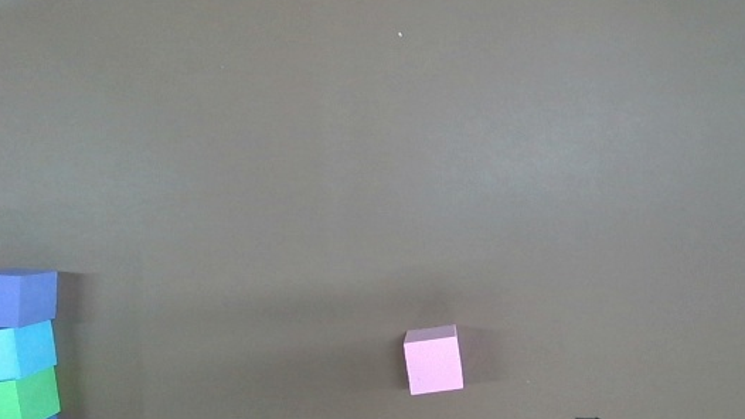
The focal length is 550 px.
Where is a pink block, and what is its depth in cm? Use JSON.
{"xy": [432, 348], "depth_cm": 61.7}
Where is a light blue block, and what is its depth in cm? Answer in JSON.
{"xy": [23, 348], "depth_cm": 63.5}
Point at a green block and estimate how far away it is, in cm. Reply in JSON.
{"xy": [26, 401], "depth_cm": 63.5}
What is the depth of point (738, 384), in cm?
66.9
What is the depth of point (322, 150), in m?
0.665
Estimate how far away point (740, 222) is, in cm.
66.0
